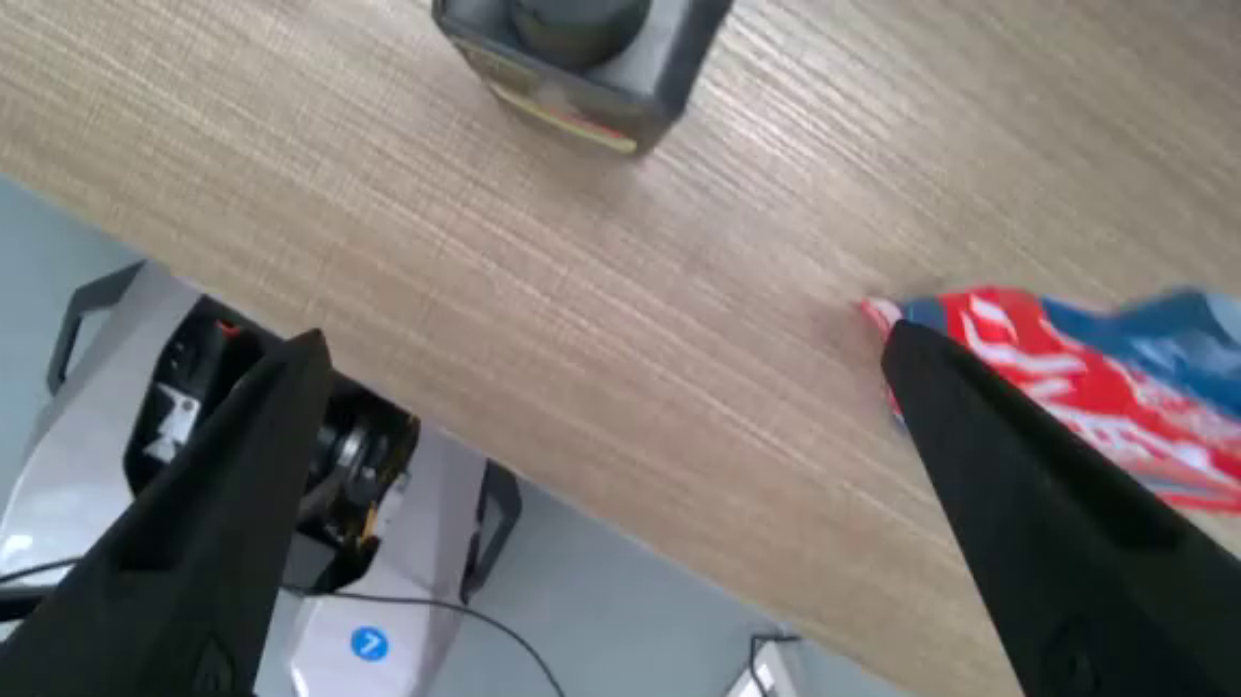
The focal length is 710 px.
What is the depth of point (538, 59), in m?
0.159
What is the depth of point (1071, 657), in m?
0.077
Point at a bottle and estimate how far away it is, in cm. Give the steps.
Position in the image: (573, 52)
Edges: (516, 36), (635, 36)
Size in the image = 635 - 516 = 119 px
True size ≈ 2.6 cm
Depth = focal length * true size / size in the image = 710 * 2.6 / 119 = 15.5 cm
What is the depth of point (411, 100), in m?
0.257
